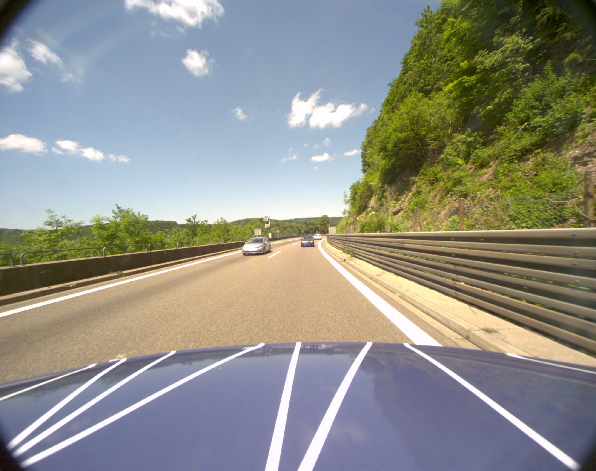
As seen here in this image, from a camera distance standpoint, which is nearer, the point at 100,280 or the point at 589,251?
the point at 589,251

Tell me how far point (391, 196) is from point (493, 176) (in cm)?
1550

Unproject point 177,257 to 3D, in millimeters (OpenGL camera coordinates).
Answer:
(-7655, -1204, -13166)

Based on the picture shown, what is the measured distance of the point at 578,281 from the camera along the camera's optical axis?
2.16 meters

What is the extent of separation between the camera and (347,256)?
13.9 m

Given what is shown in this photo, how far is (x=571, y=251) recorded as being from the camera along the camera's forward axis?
2.20 metres

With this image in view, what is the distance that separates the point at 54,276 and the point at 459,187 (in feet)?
51.3

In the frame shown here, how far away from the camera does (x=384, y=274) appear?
774 centimetres

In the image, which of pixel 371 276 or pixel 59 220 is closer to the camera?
pixel 371 276

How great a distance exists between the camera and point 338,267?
10246mm

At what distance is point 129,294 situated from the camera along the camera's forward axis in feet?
21.0

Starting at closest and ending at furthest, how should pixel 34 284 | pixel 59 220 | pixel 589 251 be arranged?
1. pixel 589 251
2. pixel 34 284
3. pixel 59 220

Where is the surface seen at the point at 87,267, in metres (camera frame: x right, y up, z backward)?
(-7.85, -1.11, -7.77)

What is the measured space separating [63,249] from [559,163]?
23.1 metres

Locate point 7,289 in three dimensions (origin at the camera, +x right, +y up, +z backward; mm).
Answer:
(-7879, -1387, -5651)

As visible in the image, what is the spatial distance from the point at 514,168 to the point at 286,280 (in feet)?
28.9

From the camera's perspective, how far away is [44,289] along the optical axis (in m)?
6.46

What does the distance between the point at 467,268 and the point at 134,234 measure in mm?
19638

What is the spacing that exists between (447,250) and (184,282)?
27.4ft

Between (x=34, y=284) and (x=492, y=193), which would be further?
(x=492, y=193)

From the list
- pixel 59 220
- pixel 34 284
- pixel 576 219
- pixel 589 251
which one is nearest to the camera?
pixel 589 251

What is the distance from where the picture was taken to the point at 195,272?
10.1m

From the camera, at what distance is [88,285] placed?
281 inches
